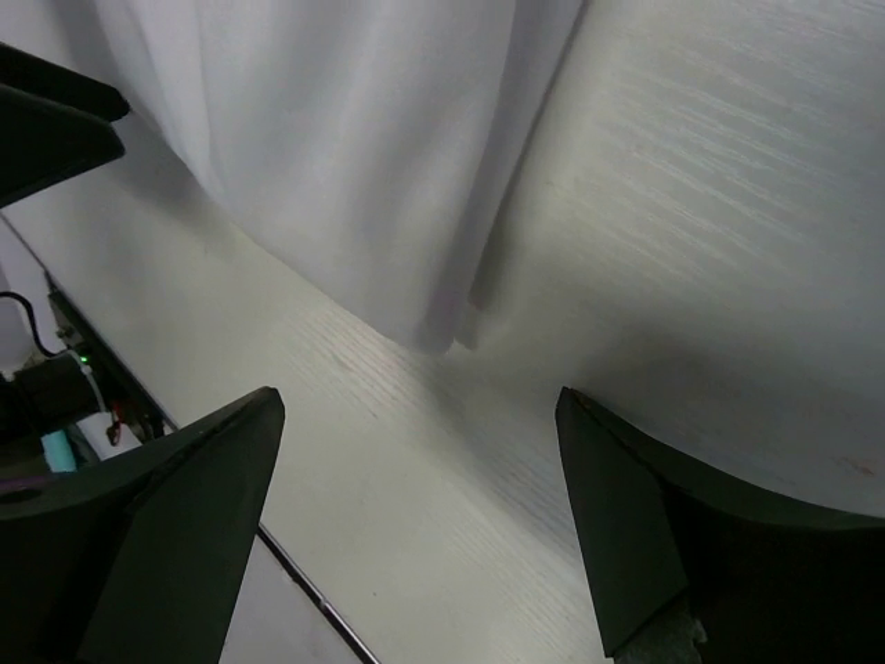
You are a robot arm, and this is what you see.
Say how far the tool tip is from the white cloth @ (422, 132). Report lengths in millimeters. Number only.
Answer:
70
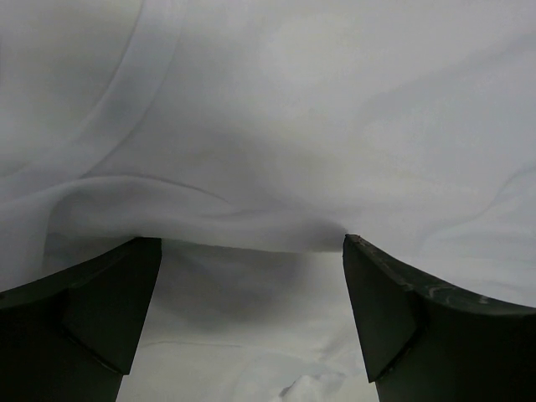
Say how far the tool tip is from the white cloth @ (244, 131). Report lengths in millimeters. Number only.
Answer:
49
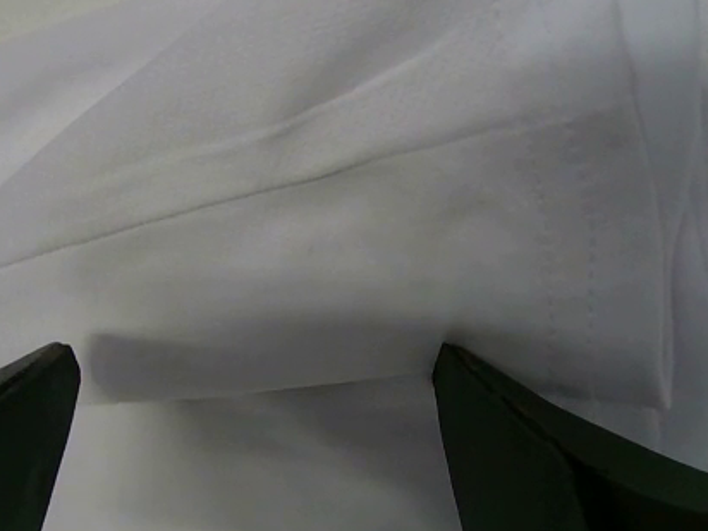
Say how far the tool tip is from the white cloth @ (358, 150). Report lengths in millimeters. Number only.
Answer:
51
